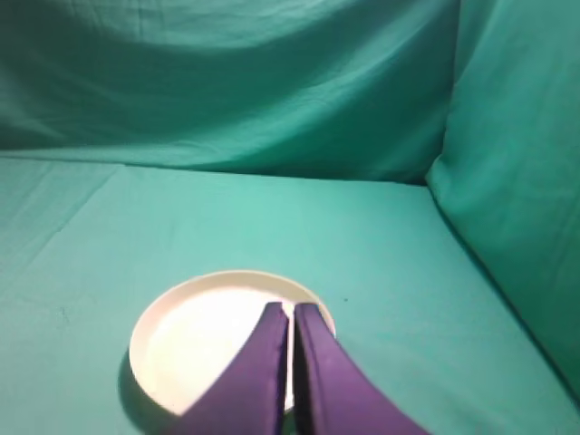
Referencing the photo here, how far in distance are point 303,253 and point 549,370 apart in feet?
0.939

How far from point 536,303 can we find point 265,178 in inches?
17.70

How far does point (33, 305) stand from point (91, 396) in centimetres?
14.7

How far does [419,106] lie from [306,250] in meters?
0.320

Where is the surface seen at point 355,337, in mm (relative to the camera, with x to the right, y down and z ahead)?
(63, 135, 442)

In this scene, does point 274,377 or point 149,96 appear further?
point 149,96

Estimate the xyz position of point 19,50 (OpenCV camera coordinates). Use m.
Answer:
(-0.443, -0.245, 0.728)

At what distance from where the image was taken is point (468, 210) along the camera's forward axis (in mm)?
582

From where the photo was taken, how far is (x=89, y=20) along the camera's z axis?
69.1 cm

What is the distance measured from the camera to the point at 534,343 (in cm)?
43.8

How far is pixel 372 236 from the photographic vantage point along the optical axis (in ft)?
1.991

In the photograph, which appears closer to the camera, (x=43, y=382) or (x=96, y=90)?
(x=43, y=382)

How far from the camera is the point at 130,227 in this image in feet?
1.999

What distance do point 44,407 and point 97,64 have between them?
21.69 inches

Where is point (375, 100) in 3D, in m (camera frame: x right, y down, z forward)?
(0.134, -0.162, 0.716)

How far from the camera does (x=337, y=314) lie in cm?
47.0

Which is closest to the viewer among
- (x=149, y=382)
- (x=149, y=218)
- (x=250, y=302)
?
(x=149, y=382)

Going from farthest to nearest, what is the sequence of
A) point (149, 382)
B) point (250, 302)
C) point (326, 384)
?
1. point (250, 302)
2. point (149, 382)
3. point (326, 384)

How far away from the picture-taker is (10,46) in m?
0.726

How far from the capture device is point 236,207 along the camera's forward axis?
2.189 ft

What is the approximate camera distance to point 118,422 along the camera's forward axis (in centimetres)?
35.0

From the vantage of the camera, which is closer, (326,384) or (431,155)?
(326,384)

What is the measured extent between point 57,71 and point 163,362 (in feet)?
1.862
